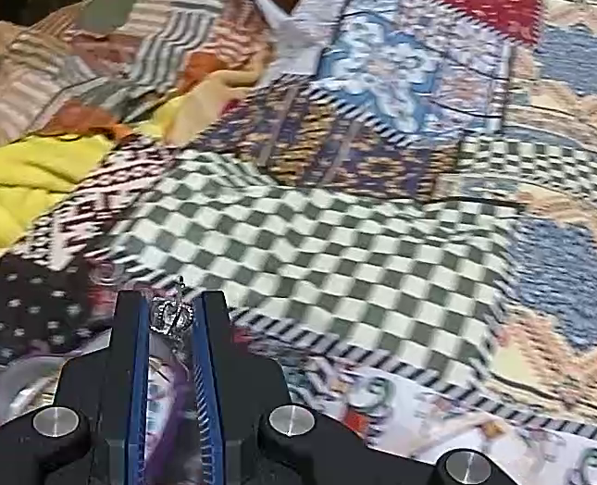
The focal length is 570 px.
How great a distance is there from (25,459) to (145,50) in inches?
38.69

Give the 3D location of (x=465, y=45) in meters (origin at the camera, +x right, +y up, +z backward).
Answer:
(0.205, 0.221, -0.629)

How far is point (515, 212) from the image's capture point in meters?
0.428

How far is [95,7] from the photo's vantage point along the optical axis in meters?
1.039

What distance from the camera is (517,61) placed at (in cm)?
62.9

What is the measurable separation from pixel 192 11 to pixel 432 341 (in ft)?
2.889

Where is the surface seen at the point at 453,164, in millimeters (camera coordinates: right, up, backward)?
(147, 69, -521)

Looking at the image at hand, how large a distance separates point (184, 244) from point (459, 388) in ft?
0.646

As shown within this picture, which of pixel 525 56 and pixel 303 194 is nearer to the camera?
pixel 303 194

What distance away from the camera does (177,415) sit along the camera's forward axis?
279 millimetres

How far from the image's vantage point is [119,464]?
0.247 ft

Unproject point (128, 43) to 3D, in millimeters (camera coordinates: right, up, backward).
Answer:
(-303, 361, -963)

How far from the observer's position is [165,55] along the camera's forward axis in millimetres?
934

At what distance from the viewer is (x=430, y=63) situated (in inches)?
24.15

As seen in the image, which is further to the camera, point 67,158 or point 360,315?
point 67,158

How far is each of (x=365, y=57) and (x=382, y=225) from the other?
264 millimetres

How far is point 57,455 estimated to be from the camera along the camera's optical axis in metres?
0.072

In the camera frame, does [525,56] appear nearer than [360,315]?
No

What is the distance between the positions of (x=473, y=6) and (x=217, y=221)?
18.49 inches

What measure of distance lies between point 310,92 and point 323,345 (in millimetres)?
319

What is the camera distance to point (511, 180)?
46.8 cm

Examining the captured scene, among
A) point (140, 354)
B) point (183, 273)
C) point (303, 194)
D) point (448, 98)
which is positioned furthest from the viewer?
point (448, 98)

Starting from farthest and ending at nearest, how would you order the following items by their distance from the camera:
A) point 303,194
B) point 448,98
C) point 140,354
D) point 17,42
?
point 17,42, point 448,98, point 303,194, point 140,354
